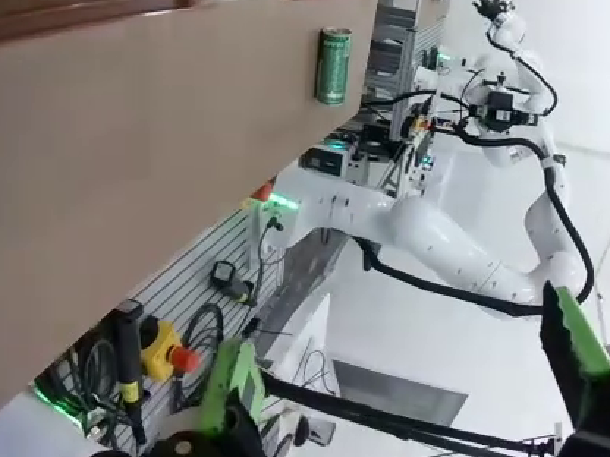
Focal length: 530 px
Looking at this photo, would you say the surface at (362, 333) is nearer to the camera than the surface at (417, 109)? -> no
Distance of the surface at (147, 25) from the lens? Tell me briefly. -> About 0.4 m from the camera.
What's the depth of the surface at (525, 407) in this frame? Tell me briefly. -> Somewhere near 3.5 m.
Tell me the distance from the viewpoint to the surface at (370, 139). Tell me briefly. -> Estimated at 3.1 m.
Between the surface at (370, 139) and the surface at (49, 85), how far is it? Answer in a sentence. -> It's about 2.8 m.
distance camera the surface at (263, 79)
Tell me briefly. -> Around 0.7 m.
